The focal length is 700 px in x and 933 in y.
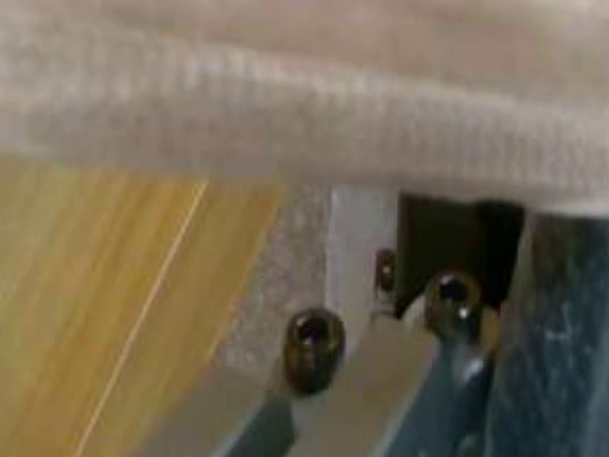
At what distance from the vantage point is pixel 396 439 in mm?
83

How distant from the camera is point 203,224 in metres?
0.355

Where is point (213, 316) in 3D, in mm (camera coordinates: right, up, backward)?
(-47, -34, -396)

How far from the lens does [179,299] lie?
1.178 ft

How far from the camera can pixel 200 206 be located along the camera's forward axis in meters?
0.347

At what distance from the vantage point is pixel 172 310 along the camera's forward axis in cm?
35.6

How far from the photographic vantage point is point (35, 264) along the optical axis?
35.1 centimetres

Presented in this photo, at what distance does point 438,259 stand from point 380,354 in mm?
24

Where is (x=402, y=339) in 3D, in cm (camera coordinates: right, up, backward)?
(1.3, -1.1, -9.6)

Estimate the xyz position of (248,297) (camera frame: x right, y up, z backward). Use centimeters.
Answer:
(-3.0, -2.9, -41.5)

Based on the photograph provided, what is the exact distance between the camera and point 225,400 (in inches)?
3.50

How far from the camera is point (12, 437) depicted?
1.108ft

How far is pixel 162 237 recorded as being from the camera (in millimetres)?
341
